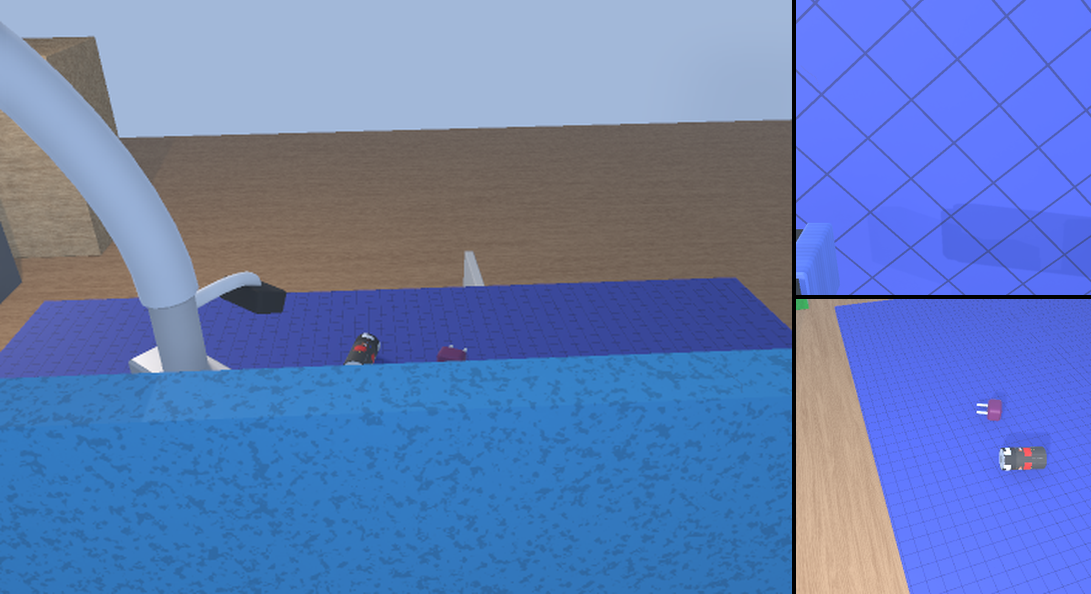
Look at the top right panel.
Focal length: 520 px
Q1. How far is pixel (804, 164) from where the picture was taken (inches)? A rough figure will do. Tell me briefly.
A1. Looking through the camera, pixel (804, 164) is about 7in away.

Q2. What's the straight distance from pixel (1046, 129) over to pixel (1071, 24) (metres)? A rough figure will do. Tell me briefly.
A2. As the crow flies, pixel (1046, 129) to pixel (1071, 24) is 0.03m.

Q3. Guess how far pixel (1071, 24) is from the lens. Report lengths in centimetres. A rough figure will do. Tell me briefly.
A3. Along the camera's viewing axis, pixel (1071, 24) is 14cm out.

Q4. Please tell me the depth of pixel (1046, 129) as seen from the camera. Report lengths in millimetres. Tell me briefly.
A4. Pixel (1046, 129) lies at roughly 155mm from the camera.

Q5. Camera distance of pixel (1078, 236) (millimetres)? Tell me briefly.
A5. In camera coordinates, pixel (1078, 236) has a depth of 170mm.

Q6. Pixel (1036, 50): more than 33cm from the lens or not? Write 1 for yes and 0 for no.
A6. 0

